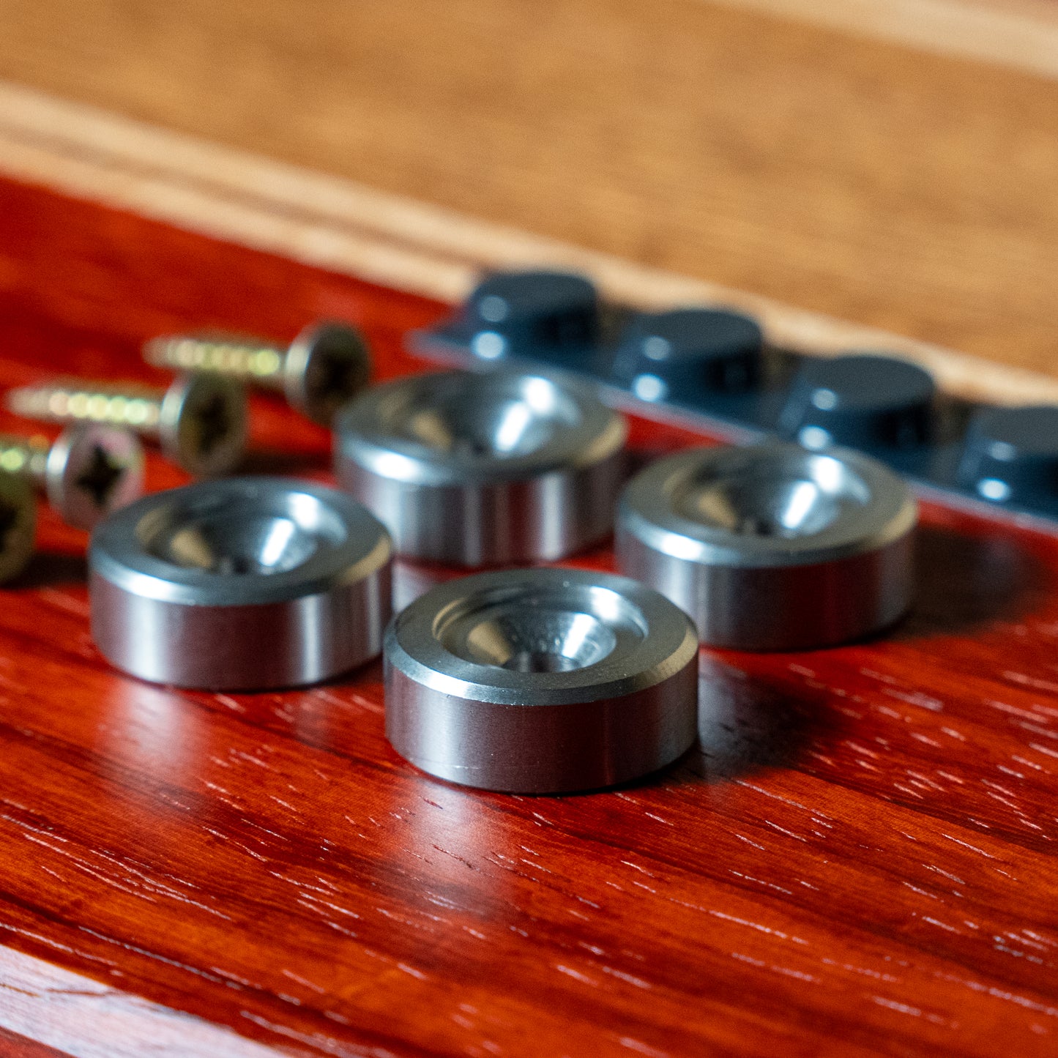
Operator: Judging by the image, how wide do you think the metal washer at (x=542, y=680) is in centimetres?
Robot: 1.9 centimeters
Operator: i need the depth for the gold wood screw at (x=152, y=415)
a. 20.0 centimeters
b. 9.6 centimeters
Robot: a
